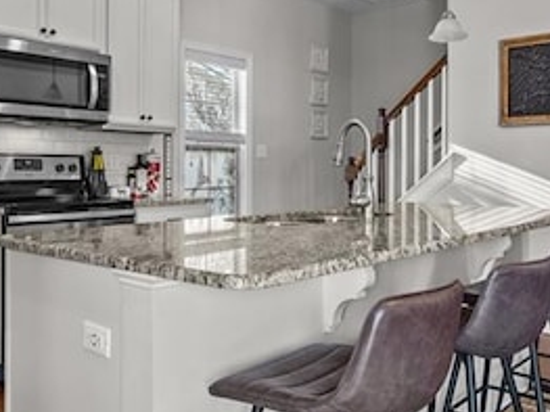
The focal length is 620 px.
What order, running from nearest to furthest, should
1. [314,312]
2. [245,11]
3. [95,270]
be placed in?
1. [95,270]
2. [314,312]
3. [245,11]

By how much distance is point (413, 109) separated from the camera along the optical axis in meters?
4.87

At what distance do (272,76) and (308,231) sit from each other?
12.5ft

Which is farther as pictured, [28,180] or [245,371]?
[28,180]

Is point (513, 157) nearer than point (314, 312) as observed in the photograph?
No

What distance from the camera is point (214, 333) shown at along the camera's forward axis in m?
1.56

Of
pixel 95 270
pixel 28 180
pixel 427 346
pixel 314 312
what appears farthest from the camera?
pixel 28 180

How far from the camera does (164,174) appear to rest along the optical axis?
4.71m

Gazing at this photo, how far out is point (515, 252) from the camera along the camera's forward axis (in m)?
3.04

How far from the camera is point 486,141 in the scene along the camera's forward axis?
14.3ft

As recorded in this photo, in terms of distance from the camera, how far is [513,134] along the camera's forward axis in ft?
13.9

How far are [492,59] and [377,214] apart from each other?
2289mm

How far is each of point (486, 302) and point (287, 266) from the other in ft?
2.19

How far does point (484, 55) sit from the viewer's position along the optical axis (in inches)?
172

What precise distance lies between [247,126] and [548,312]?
12.5ft

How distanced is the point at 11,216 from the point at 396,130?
9.66 ft

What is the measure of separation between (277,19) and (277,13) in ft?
0.18

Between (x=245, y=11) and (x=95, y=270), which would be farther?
(x=245, y=11)

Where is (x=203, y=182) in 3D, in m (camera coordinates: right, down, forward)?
(-0.58, -0.20, 5.23)

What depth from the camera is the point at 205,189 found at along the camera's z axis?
17.2ft

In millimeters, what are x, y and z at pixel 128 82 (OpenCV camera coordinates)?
(-952, -817, 4094)

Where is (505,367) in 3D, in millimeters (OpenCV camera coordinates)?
(727, 503, 1959)

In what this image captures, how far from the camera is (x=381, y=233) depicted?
1929 mm
